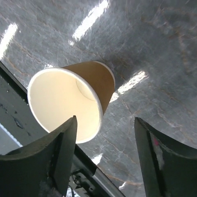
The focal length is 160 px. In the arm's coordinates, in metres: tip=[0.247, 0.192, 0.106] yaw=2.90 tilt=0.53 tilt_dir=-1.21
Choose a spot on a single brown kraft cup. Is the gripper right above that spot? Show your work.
Single brown kraft cup: pixel (76, 103)
Going straight down, the gripper lands at: (127, 86)
Error right in the picture ~ -0.068 m
Error up in the picture ~ -0.023 m
Picture right, in the arm's axes = (cos(yaw), sin(yaw)) = (cos(2.90), sin(2.90)) = (-0.971, 0.239)
Picture up, in the arm's axes = (-sin(yaw), cos(yaw)) = (-0.239, -0.971)
Move = error right * picture right + error up * picture up = -0.068 * (-0.971, 0.239) + (-0.023) * (-0.239, -0.971) = (0.072, 0.006) m
New position = tip + move = (0.247, 0.192) + (0.072, 0.006) = (0.319, 0.198) m
Distance to move = sqrt(0.072**2 + 0.006**2) = 0.072 m
Lined up (within 0.02 m)? 0.072 >= 0.02, so no
